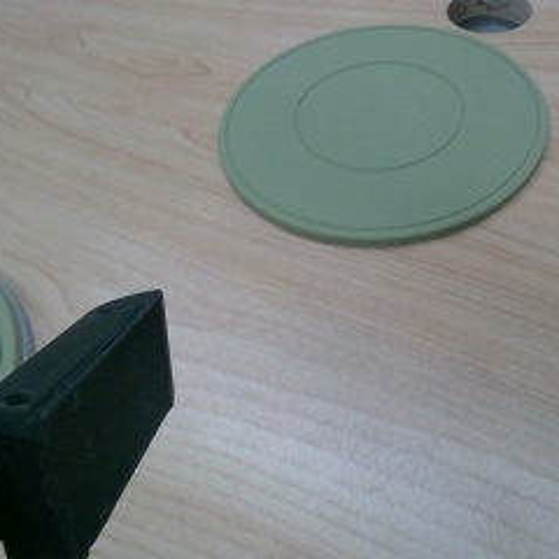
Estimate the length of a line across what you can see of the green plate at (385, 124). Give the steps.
Physical span ≈ 15.5 cm
Edge pixels: (222, 135), (546, 135)
Span in the image = 546 − 222 = 324 px
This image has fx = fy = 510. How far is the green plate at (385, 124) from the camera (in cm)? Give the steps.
Depth = focal length × physical span ÷ span in the image = 510 × 15.5 ÷ 324 = 24.4 cm
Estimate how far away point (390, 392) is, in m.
0.175
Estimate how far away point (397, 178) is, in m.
0.225
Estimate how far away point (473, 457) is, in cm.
16.1
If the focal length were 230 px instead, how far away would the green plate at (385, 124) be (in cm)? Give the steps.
Depth = focal length × physical span ÷ span in the image = 230 × 15.5 ÷ 324 = 11.0 cm
